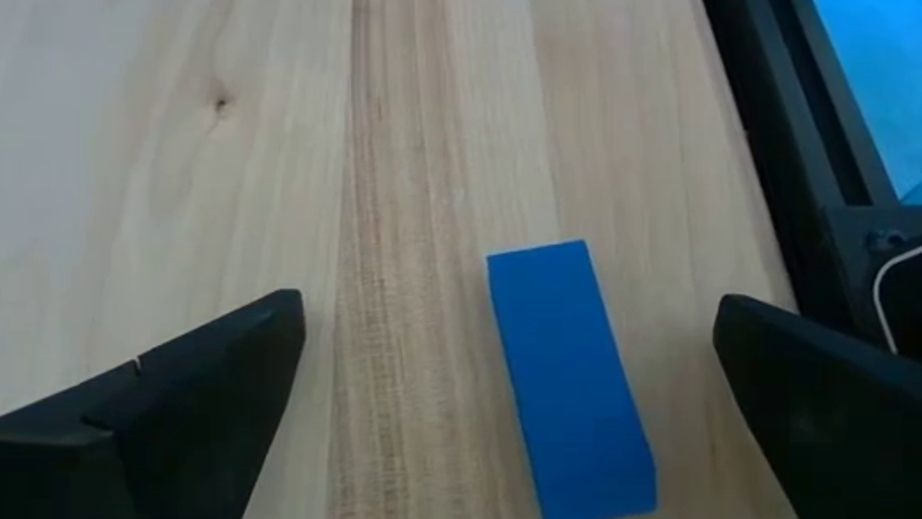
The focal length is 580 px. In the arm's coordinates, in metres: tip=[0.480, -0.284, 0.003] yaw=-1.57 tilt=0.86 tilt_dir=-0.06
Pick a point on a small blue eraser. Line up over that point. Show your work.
Small blue eraser: at (584, 436)
Going straight down, the gripper lands at: (506, 330)
Offset right in the image ≈ 0.013 m
Offset up in the image ≈ -0.019 m
Image right, in the arm's axes = (cos(yaw), sin(yaw)) = (cos(-1.57), sin(-1.57)) = (0.001, -1.000)
Image up, in the arm's axes = (-sin(yaw), cos(yaw)) = (1.000, 0.001)
Move = offset right * image right + offset up * image up = 0.013 * (0.001, -1.000) + (-0.019) * (1.000, 0.001) = (-0.019, -0.013) m
Goal = tip + move = (0.480, -0.284) + (-0.019, -0.013) = (0.461, -0.297) m
Length of the move = sqrt((-0.019)^2 + (-0.013)^2) = 0.023 m
Lined up before the move (within 0.02 m)? 0.023 >= 0.02, so no
